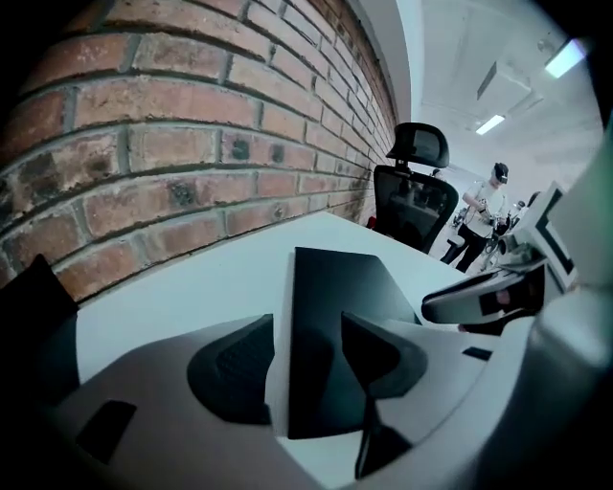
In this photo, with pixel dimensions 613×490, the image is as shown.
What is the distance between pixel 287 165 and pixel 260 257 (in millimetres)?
195

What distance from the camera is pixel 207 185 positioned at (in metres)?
0.166

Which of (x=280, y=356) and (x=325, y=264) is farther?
(x=325, y=264)

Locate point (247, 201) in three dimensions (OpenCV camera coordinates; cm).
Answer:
(-10.7, -7.2, 23.4)

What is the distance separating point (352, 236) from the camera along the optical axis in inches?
13.21

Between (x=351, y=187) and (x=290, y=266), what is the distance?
1.836 feet

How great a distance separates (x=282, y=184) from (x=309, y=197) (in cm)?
11.8

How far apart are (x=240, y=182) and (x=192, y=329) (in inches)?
8.13

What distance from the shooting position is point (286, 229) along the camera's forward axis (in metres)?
0.307

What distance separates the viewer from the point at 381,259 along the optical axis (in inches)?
10.59

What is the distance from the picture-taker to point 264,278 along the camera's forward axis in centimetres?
17.7

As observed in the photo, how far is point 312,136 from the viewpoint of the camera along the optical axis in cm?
29.1

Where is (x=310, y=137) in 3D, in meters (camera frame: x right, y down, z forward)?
(0.003, -0.240, 0.287)

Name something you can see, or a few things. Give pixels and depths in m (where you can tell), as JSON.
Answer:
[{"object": "person", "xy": [483, 215]}, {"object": "dark cover", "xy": [340, 307], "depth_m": 0.130}]

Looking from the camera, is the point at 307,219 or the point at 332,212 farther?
the point at 332,212

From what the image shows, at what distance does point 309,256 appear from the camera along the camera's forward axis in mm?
182

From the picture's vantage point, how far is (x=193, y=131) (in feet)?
0.393

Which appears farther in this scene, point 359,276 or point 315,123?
point 315,123
